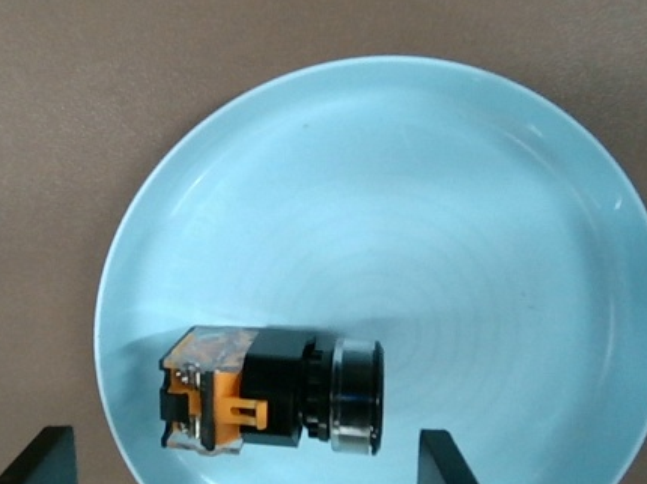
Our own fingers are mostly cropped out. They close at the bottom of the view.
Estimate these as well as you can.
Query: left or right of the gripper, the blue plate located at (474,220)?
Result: Going by the photo, right.
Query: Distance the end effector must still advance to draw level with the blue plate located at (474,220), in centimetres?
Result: Something like 3.7cm.
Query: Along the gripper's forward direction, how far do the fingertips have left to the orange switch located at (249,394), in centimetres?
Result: 0.8cm or so.
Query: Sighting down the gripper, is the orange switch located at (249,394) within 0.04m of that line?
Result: Yes.
